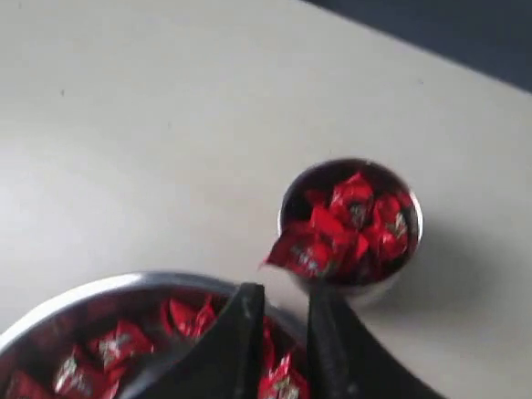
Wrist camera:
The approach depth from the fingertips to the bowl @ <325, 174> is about 106 millimeters.
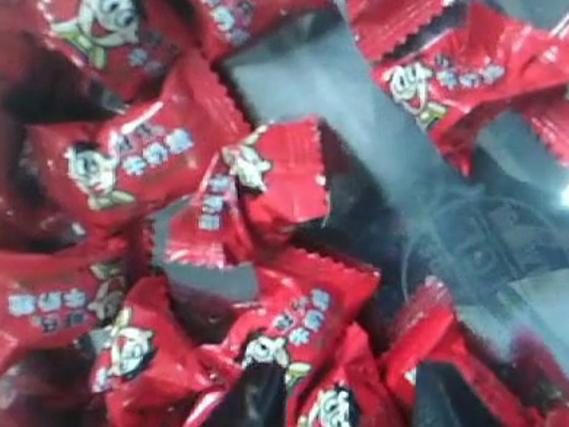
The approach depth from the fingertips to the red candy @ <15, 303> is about 24 millimeters.
